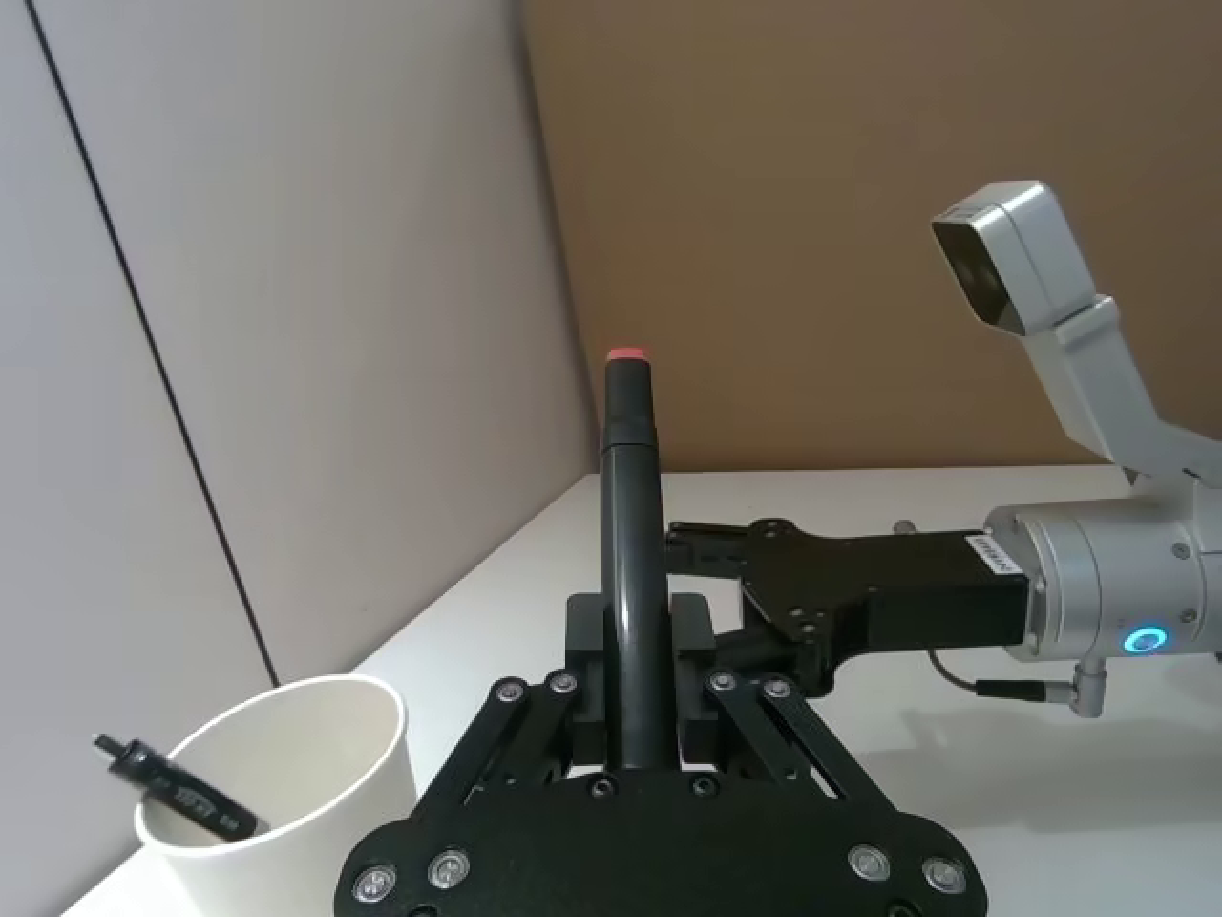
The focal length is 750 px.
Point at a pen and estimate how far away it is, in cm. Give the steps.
Position in the image: (634, 495)
Opposite edges: (601, 560), (664, 558)
Size in the image = √((664 − 601)² + (560 − 558)²) = 63 px
Physical size ≈ 1.5 cm
Depth = focal length × physical size / size in the image = 750 × 1.5 / 63 = 17.9 cm
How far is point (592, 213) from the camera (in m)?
0.747
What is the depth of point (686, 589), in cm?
56.3
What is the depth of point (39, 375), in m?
0.356
